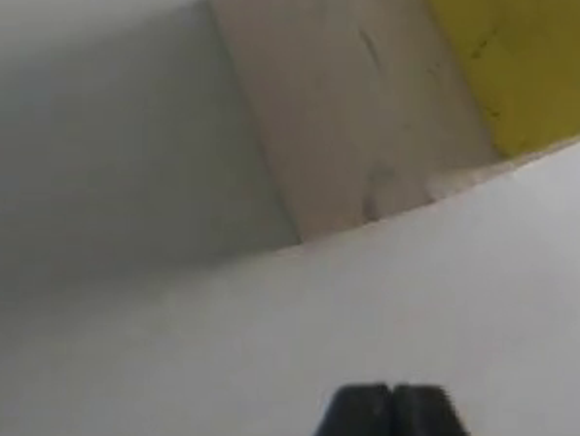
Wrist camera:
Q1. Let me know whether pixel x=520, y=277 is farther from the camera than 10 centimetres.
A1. yes

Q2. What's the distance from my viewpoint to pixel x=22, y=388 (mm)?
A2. 249 millimetres

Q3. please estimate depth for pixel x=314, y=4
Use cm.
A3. 22.6 centimetres

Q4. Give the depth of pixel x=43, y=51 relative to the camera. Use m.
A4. 0.262 metres

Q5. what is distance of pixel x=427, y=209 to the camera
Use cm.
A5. 29.9 centimetres

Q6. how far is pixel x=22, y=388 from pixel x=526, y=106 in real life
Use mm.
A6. 143 millimetres

